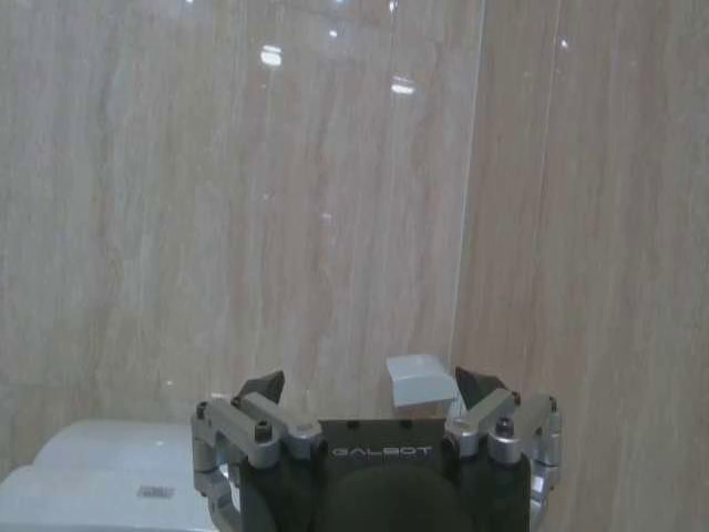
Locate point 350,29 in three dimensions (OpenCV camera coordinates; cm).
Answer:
(-1.4, -35.6, 70.2)

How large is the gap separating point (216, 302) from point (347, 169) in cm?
32.5

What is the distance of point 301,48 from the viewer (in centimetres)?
69.3

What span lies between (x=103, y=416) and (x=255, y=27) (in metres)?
0.63

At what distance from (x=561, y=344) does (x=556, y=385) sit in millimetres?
38

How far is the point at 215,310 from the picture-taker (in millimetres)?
703

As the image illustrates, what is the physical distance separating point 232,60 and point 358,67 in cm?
24.2

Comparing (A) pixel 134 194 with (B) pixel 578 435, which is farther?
(A) pixel 134 194

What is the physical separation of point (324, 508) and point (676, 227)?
357 millimetres

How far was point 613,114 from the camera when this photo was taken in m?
0.39

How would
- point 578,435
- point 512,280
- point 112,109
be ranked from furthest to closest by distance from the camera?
1. point 112,109
2. point 512,280
3. point 578,435

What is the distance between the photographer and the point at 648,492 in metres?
0.31

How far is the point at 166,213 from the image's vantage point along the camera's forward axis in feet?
2.25

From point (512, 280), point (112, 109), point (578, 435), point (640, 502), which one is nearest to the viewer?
point (640, 502)

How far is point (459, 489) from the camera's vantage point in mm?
115

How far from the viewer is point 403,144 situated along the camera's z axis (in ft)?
2.37

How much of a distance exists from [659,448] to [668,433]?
0.01 meters

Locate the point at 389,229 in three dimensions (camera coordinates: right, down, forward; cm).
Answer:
(6.4, -6.2, 72.7)

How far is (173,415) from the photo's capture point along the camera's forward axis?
701 mm

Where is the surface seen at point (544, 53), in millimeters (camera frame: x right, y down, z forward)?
(274, -239, 521)

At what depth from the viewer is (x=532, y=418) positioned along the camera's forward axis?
141mm

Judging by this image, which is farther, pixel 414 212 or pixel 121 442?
pixel 414 212

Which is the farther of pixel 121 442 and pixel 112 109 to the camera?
pixel 112 109
